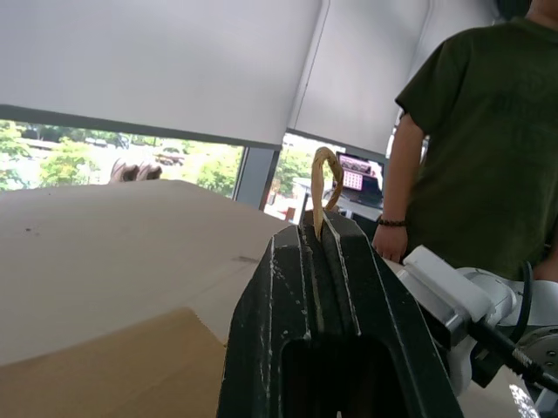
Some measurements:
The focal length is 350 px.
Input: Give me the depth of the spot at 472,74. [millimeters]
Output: Approximately 844 millimeters.
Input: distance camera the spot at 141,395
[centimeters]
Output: It's roughly 23.7 centimeters from the lens.
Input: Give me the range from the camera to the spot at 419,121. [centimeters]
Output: Estimated at 85.6 centimeters.
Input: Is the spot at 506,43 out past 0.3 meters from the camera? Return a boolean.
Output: True
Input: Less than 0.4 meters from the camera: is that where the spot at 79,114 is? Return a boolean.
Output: False
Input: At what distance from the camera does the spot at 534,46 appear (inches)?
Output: The spot at 534,46 sits about 33.3 inches away.
